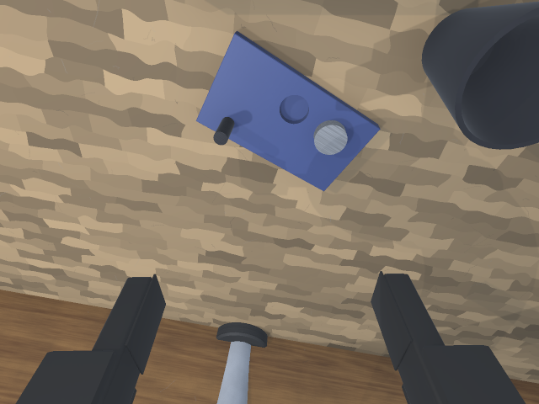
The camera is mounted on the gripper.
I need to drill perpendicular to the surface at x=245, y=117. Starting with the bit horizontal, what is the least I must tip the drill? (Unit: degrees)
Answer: 90 deg
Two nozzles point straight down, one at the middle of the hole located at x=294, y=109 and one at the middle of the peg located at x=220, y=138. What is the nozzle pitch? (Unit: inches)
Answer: 2 in
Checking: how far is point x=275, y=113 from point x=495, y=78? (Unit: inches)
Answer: 6 in
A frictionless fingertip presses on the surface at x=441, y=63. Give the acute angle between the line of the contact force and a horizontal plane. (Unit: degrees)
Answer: 7 deg
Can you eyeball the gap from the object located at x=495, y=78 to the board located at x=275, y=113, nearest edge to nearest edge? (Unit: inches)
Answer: 2 in
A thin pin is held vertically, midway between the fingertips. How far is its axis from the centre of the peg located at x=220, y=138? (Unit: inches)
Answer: 2 in
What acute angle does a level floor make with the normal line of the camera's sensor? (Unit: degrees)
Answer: 51 deg
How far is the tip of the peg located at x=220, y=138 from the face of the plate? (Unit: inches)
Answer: 1 in
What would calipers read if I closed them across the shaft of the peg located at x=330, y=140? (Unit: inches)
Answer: 1 in
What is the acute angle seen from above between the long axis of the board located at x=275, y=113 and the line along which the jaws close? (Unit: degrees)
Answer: 30 deg
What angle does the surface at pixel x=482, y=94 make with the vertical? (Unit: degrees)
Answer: 7 deg
